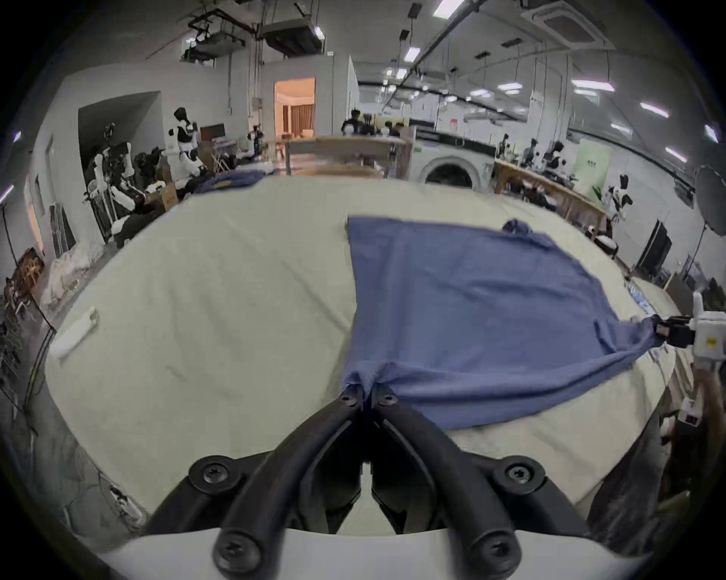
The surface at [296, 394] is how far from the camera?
around 18.6 cm

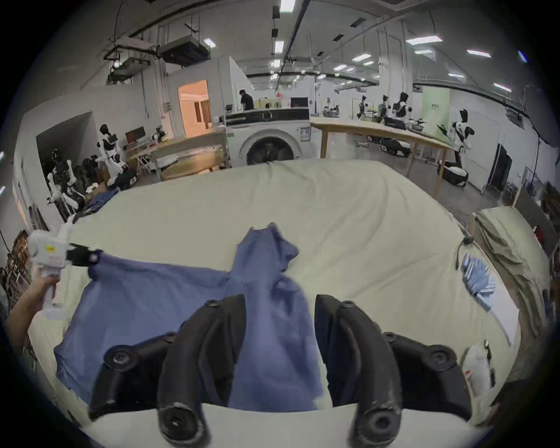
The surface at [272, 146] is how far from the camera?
around 111.1 cm

